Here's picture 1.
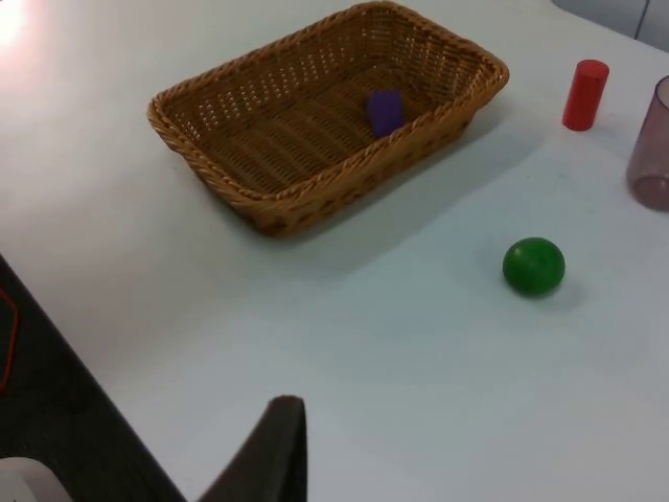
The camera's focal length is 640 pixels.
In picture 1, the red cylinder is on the right.
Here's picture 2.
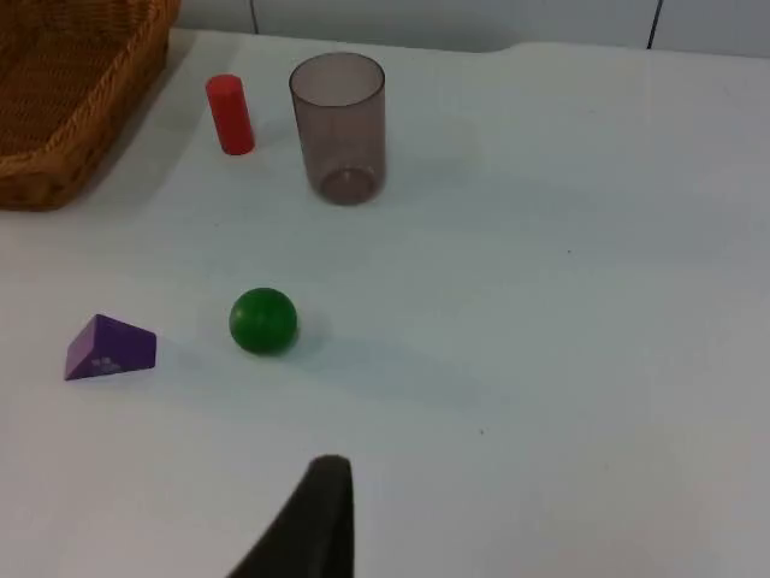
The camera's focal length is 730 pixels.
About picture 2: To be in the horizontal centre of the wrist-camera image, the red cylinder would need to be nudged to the right.
